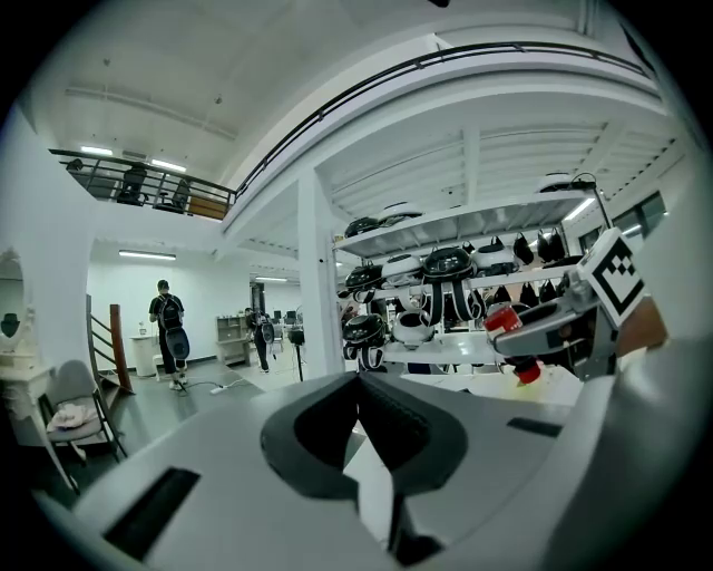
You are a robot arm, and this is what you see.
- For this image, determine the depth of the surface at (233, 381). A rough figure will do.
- The photo places the surface at (233, 381) at a depth of 2.2m.
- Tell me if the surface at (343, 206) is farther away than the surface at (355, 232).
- Yep
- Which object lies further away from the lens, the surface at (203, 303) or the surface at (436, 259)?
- Depth comparison of the surface at (203, 303) and the surface at (436, 259): the farther is the surface at (203, 303).
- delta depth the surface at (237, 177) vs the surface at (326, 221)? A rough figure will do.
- The range offset of the surface at (237, 177) beyond the surface at (326, 221) is 2.3m.
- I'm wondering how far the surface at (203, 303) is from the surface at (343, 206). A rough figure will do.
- Going straight from the surface at (343, 206) to the surface at (203, 303) covers 3.8m.
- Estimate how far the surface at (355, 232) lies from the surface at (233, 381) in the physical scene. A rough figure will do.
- The 3D distance between the surface at (233, 381) and the surface at (355, 232) comes to 2.9m.
